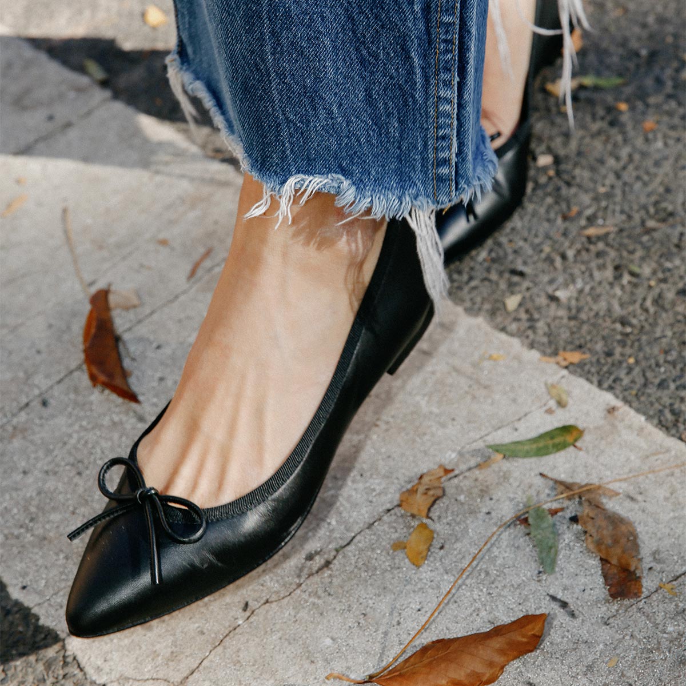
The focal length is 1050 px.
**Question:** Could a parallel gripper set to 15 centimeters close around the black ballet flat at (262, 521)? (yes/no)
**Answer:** Yes.

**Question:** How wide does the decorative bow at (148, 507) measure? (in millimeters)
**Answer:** 52 millimeters

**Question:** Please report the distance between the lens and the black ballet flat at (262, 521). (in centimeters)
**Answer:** 48.9 centimeters or so.

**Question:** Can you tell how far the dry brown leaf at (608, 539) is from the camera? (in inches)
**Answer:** Somewhere near 19.6 inches.

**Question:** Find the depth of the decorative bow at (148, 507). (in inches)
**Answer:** Depth: 18.8 inches.

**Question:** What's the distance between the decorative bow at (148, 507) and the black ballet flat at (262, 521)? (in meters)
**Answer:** It's about 0.053 meters.

